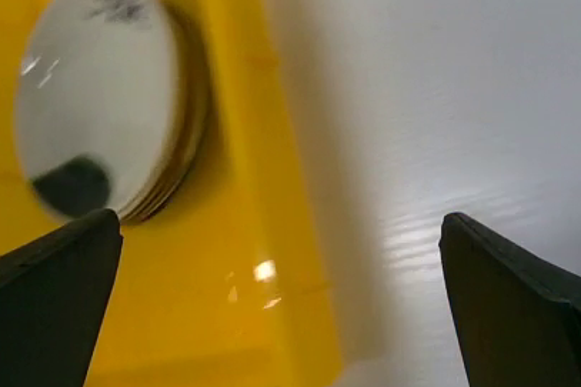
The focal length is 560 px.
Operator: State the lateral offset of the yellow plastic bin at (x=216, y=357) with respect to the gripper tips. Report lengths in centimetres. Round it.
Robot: Left: 4cm
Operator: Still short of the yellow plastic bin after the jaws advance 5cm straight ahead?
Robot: No
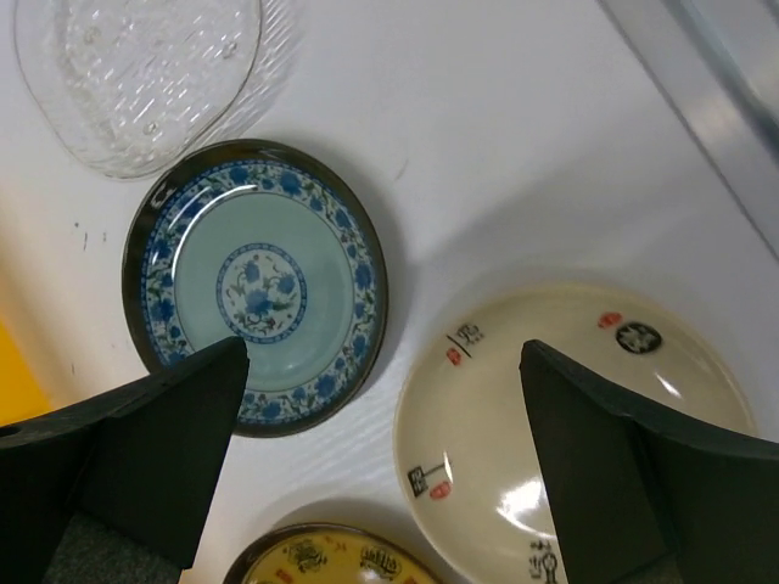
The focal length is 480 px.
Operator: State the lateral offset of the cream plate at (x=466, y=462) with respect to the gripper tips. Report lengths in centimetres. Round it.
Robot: Right: 4cm
